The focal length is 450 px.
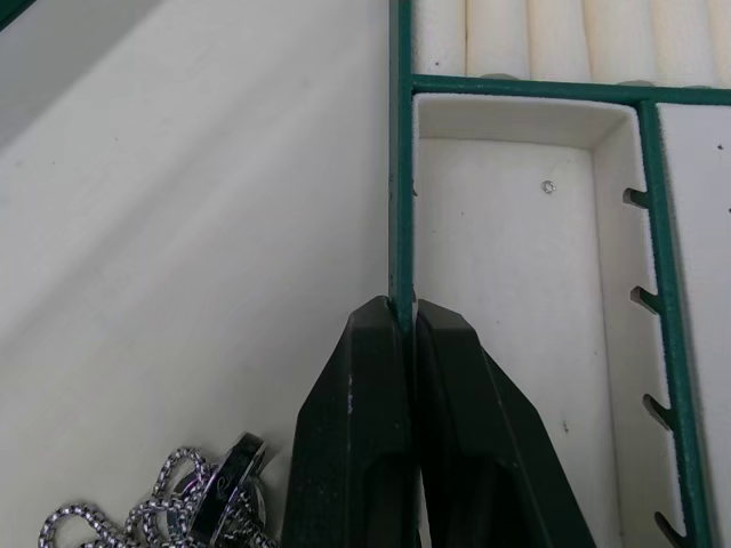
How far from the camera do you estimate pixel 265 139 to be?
0.422 ft

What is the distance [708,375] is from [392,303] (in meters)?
0.064

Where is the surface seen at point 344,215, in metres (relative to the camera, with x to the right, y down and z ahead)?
(-0.006, -0.016, 0.123)

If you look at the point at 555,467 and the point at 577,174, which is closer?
the point at 555,467

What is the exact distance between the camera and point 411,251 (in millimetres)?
90

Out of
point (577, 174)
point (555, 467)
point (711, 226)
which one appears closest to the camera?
point (555, 467)

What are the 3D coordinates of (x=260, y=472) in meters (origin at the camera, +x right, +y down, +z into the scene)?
(-0.026, 0.049, 0.110)

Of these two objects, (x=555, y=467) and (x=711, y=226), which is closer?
(x=555, y=467)

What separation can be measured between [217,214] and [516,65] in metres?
0.088

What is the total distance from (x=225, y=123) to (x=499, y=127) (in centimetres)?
7.7

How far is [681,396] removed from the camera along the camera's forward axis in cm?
8.6

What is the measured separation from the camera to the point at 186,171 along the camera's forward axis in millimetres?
130

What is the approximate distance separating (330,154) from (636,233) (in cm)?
8.0

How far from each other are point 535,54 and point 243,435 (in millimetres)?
121

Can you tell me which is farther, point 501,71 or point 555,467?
point 501,71

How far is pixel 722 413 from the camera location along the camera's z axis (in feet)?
0.277

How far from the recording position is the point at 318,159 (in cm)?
12.6

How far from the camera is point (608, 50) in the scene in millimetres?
111

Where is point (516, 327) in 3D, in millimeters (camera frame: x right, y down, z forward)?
(37, 13, 108)

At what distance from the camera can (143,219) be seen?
12.8 cm

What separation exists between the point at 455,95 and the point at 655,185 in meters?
0.049

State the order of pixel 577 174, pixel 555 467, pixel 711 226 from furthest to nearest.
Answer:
pixel 577 174 → pixel 711 226 → pixel 555 467

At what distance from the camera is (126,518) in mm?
109
